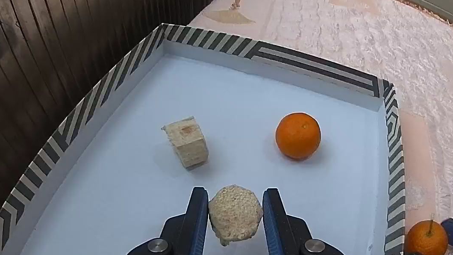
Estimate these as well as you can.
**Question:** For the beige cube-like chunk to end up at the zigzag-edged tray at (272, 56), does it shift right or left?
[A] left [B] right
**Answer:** B

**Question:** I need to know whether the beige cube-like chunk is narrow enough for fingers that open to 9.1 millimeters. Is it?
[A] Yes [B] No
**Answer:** B

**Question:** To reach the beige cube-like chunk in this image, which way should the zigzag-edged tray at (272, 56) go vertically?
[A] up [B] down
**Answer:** B

